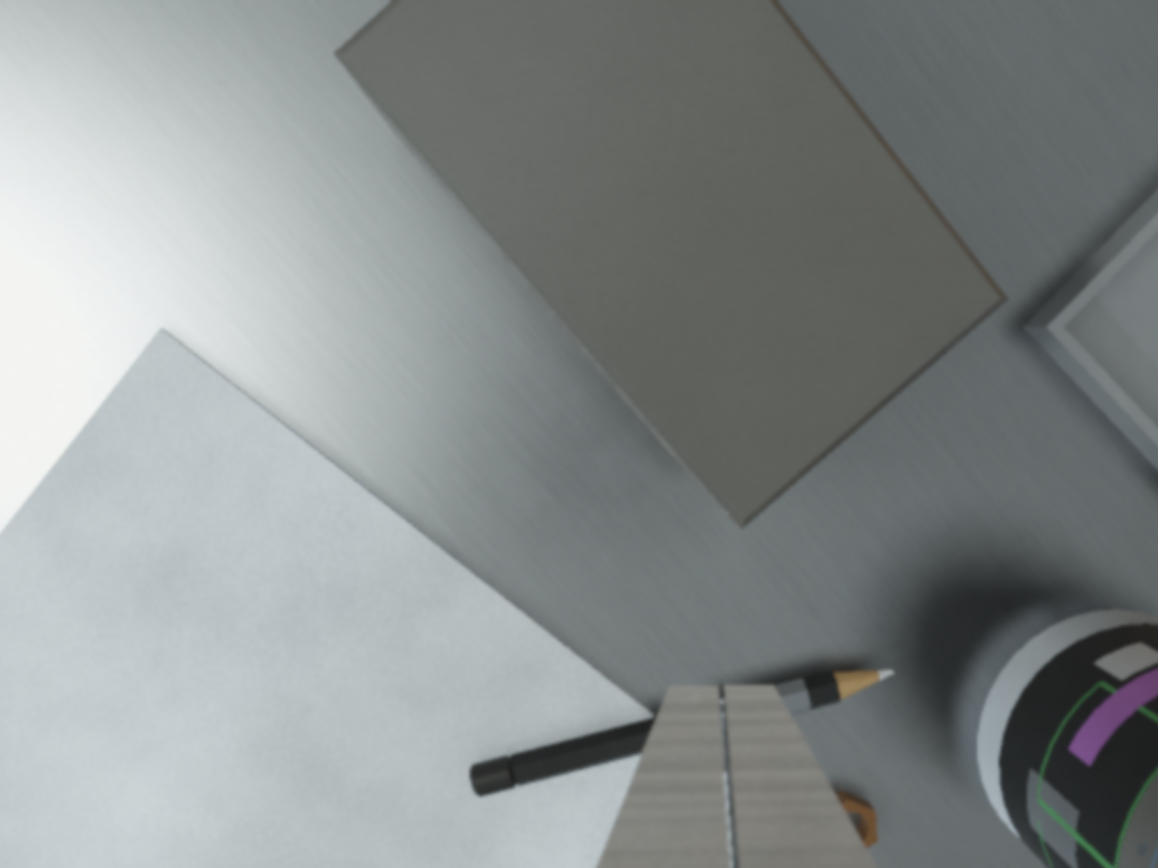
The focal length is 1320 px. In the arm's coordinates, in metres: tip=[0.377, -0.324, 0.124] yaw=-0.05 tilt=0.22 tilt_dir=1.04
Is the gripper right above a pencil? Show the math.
Pencil: at (633, 736)
Going straight down, the gripper lands at: (624, 508)
Offset right in the image: about 0.001 m
Offset up in the image: about -0.050 m
Image right, in the arm's axes = (cos(yaw), sin(yaw)) = (cos(-0.05), sin(-0.05)) = (0.999, -0.050)
Image up, in the arm's axes = (-sin(yaw), cos(yaw)) = (0.050, 0.999)
Move = offset right * image right + offset up * image up = 0.001 * (0.999, -0.050) + (-0.050) * (0.050, 0.999) = (-0.002, -0.050) m
Goal = tip + move = (0.377, -0.324) + (-0.002, -0.050) = (0.375, -0.374) m
Length of the move = sqrt((-0.002)^2 + (-0.050)^2) = 0.050 m
Lined up (within 0.02 m)? 0.050 >= 0.02, so no
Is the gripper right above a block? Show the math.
Block: at (685, 214)
Going straight down, the gripper lands at: (624, 508)
Offset right in the image: about 0.006 m
Offset up in the image: about 0.058 m
Image right, in the arm's axes = (cos(yaw), sin(yaw)) = (cos(-0.05), sin(-0.05)) = (0.999, -0.050)
Image up, in the arm's axes = (-sin(yaw), cos(yaw)) = (0.050, 0.999)
Move = offset right * image right + offset up * image up = 0.006 * (0.999, -0.050) + 0.058 * (0.050, 0.999) = (0.009, 0.058) m
Goal = tip + move = (0.377, -0.324) + (0.009, 0.058) = (0.386, -0.266) m
Length of the move = sqrt(0.009^2 + 0.058^2) = 0.059 m
Lined up (within 0.02 m)? 0.059 >= 0.02, so no
